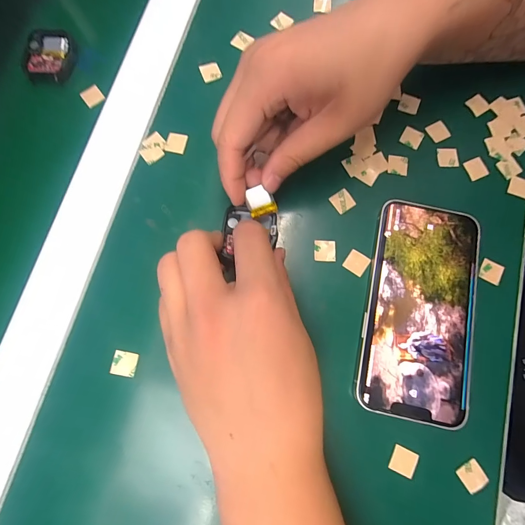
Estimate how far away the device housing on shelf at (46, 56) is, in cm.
25.7
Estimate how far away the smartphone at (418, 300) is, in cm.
21.3
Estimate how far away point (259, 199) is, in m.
0.208
